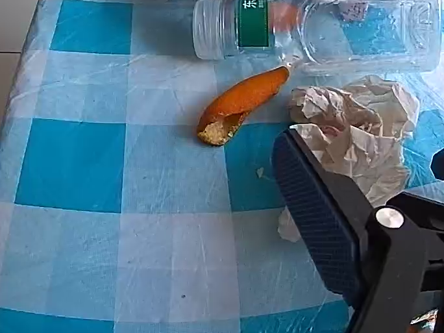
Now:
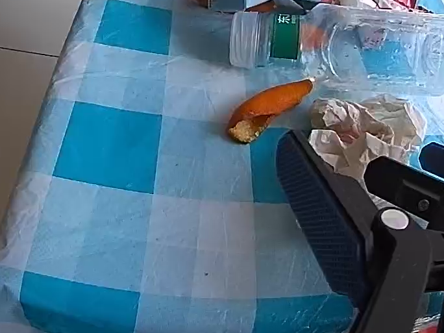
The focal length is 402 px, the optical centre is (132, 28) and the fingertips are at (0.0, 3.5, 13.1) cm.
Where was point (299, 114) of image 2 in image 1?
[276, 107]
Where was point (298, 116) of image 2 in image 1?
[275, 110]
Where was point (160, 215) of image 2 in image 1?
[130, 235]
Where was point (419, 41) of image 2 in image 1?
[404, 12]
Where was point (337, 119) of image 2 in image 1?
[318, 109]
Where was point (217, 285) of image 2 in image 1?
[197, 307]
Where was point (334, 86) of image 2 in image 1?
[313, 70]
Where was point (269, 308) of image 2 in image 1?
[255, 326]
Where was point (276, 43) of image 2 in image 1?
[243, 30]
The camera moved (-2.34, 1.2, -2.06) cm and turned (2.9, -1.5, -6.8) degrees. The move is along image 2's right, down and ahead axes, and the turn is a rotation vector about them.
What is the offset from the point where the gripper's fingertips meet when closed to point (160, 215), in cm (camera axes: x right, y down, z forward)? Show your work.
Same point in image 1: (130, 235)
Lens distortion: too large to triangulate
Depth by eye: about 19.0 cm
Right of the camera: about 1.4 cm
Down from the camera: about 9.6 cm
From the fingertips = (right, down, depth) - fingertips = (1.4, 9.6, 19.0) - (0.0, 3.5, 13.1) = (1.4, 6.1, 5.9) cm
If I closed now, would that point be between the fingertips? no
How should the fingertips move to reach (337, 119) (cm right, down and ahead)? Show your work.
Same point in image 1: (318, 109)
Lens distortion: large, but it has little effect on this depth
Without the rotation = (318, 109) rotated by (-2.9, 1.5, 6.8) degrees = (321, 154)
Parallax in y = 154 - 119 = 35 px
Pixels from centre = 154 - 28 = 126 px
Depth = (focal length * move down - pixels from centre * move ahead) / parallax = (402 * 1.2 - 126 * (-2.06)) / 35 = (482.4 - (-259.56)) / 35 = 741.96 / 35 = 21.2 cm
Right of the camera: about 12.2 cm
Down from the camera: about 5.4 cm
From the fingertips = (right, down, depth) - fingertips = (12.2, 5.4, 21.2) - (0.0, 3.5, 13.1) = (12.2, 1.9, 8.1) cm
If I closed now, would that point be between the fingertips? no
